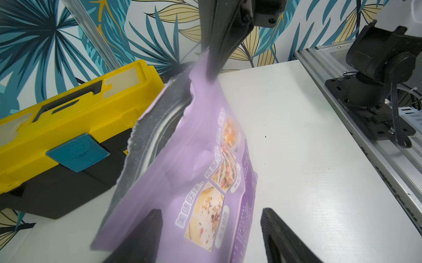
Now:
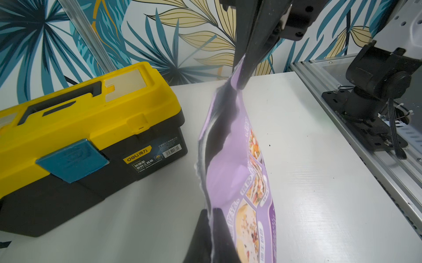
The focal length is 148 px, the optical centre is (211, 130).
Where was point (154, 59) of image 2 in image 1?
[157, 56]
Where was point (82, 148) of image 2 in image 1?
[84, 141]
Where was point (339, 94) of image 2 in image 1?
[343, 81]
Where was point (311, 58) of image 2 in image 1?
[318, 44]
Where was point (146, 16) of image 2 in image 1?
[146, 15]
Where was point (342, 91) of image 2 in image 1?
[347, 77]
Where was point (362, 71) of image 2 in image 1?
[362, 55]
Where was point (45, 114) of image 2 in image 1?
[54, 112]
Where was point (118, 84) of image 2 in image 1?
[116, 82]
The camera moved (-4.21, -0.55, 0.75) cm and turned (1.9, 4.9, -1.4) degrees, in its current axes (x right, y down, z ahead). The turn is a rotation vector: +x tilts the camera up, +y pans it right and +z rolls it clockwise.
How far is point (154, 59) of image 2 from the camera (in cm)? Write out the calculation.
Same point in image 1: (157, 56)
Lens distortion: small, but non-square pixels can throw off triangulation
Depth by eye ≈ 59.8 cm
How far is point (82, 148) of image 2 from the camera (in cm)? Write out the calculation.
Same point in image 1: (84, 141)
Lens distortion: small
Corrected for the turn = (84, 141) rotated by (-1.9, -4.9, 1.4) degrees = (59, 144)
Shift in x = 59 − 82 = -23 px
Pixels from centre = 59 − 211 = -152 px
Depth = (focal length × move right − pixels from centre × move ahead) / shift = (148 × (-4.21) − (-152) × 0.75) / (-23) = (-623.08 − (-114)) / (-23) = -509.08 / (-23) = 22.1 cm
